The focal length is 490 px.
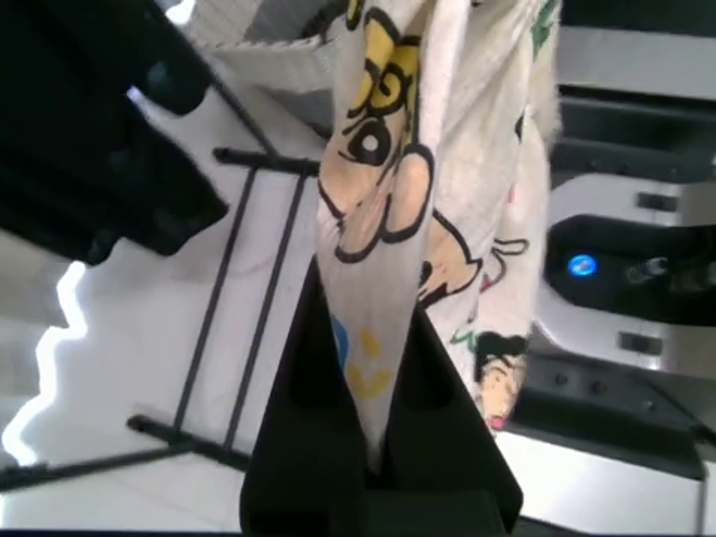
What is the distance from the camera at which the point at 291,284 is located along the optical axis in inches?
46.73

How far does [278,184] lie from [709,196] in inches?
39.71

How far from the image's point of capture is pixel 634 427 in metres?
0.37

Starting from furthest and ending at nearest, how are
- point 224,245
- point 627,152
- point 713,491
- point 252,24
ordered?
point 224,245, point 252,24, point 627,152, point 713,491

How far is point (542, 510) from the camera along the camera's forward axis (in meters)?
0.33

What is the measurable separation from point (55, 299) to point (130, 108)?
3.034 feet

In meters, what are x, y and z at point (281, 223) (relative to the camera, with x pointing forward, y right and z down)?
(1.233, -0.201, -0.116)

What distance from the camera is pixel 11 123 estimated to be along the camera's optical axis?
50.9 cm

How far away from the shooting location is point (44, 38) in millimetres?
446

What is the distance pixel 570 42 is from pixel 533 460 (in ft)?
1.05

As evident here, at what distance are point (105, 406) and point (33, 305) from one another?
35.7 cm

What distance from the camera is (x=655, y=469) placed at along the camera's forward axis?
0.33m

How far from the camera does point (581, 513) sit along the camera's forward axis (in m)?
0.33

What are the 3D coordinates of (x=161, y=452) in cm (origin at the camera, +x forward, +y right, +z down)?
(93.0, -39.3, 36.8)

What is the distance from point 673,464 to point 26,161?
0.70 meters

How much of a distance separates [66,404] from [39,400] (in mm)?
80

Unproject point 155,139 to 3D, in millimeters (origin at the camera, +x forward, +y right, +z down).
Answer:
(647, -281, -178)

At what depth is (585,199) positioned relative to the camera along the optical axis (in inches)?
15.63

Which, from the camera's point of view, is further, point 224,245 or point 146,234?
point 224,245

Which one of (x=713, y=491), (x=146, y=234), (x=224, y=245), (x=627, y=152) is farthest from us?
(x=224, y=245)

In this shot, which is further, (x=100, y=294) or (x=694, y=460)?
(x=100, y=294)

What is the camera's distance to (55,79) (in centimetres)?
48.9

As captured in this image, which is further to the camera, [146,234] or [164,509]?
[164,509]
